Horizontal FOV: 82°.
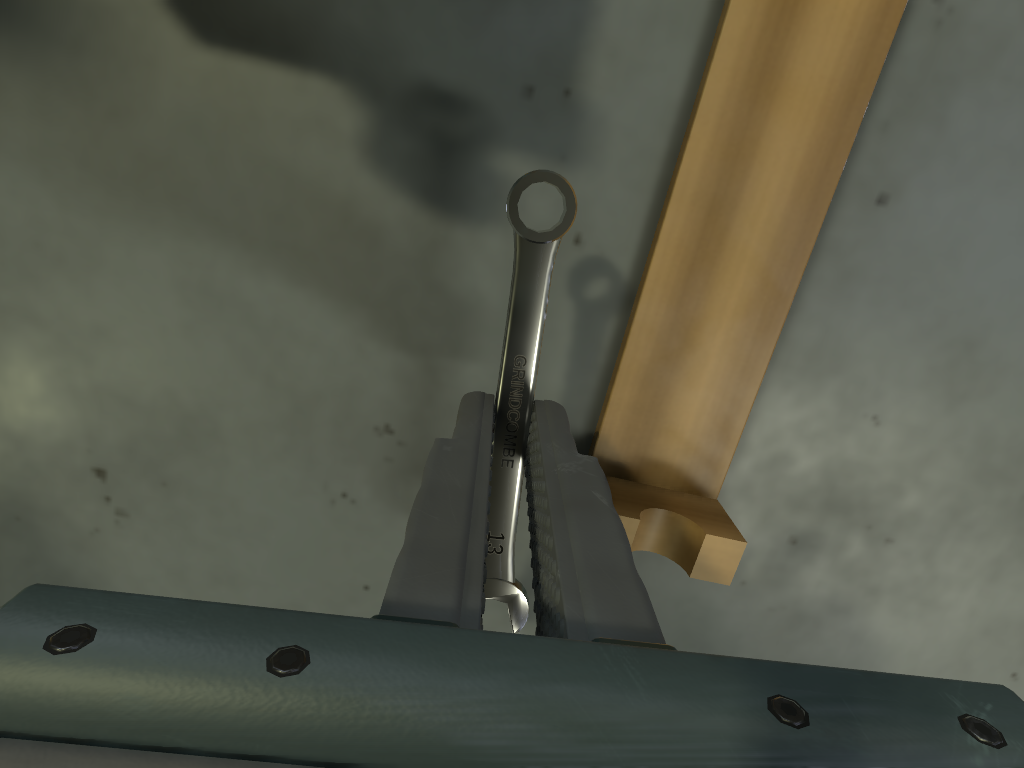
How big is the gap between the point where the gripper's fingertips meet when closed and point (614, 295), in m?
0.07

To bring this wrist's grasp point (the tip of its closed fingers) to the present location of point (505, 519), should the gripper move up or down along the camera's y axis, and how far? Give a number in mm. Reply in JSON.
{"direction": "down", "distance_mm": 34}

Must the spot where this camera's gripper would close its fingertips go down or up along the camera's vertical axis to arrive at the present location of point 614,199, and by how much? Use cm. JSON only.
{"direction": "up", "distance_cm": 8.8}

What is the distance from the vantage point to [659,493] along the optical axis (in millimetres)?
250

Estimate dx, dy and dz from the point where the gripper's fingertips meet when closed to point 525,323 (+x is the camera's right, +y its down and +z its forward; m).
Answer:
(0.005, -0.035, -0.018)

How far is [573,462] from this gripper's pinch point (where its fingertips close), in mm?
56

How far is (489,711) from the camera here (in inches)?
2.50

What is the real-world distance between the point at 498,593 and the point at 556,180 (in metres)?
0.15

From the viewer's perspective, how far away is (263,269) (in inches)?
9.29

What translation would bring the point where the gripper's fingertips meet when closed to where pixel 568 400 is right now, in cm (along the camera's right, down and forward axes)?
(2.5, -0.8, 4.5)

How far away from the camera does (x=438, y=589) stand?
98 millimetres

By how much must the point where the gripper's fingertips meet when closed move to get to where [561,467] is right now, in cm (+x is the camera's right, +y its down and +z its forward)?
(1.3, 0.6, -5.7)

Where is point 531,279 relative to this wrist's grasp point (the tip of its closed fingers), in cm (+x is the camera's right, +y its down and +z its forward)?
(0.7, -4.9, -2.3)

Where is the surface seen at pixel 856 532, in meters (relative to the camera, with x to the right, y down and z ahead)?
(0.161, 0.069, 0.273)

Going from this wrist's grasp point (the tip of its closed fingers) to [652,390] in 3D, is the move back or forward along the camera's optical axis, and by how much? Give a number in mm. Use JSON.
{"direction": "forward", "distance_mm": 36}

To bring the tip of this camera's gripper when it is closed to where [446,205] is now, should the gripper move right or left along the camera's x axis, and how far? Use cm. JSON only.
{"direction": "left", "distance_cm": 2.5}

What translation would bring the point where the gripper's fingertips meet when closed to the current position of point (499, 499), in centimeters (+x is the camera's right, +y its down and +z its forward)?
(-0.4, 2.6, 0.2)

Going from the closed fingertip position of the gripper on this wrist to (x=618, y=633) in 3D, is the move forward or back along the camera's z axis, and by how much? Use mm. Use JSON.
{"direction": "back", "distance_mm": 114}
